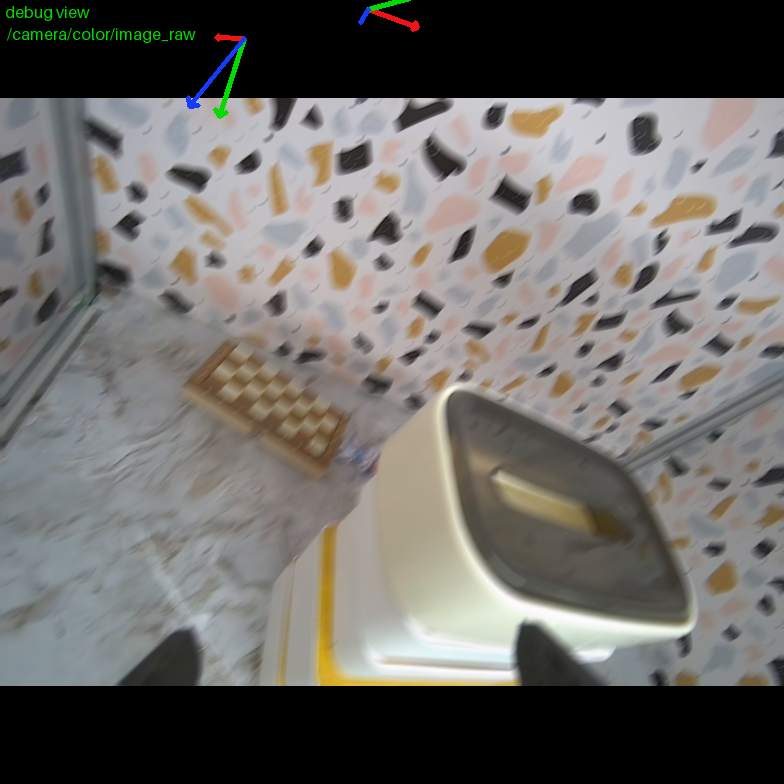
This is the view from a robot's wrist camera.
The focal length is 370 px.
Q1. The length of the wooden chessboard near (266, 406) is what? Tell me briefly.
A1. Estimated 23.5 centimetres.

